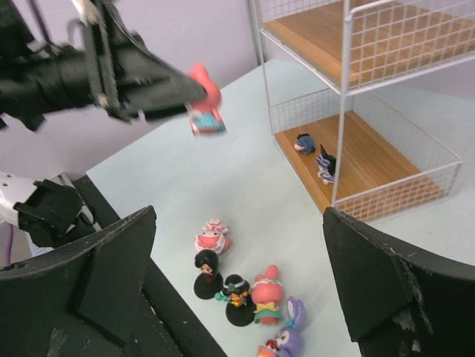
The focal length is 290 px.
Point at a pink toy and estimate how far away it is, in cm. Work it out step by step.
Pixel: (268, 290)
Edges: (267, 268), (267, 324)
Size in the image = 324 - 268 = 56 px
Real size: about 7.2 cm
Distance from the camera = focal length * real size / size in the image = 290 * 7.2 / 56 = 37.3 cm
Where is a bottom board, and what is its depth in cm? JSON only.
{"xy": [372, 163], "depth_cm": 53.1}
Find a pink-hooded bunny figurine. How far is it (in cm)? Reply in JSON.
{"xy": [205, 118], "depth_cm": 28.1}
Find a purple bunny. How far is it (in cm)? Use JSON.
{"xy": [289, 340], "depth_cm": 33.2}
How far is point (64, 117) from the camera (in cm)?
71.2
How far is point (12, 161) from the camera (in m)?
0.681
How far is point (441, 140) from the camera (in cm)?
55.2
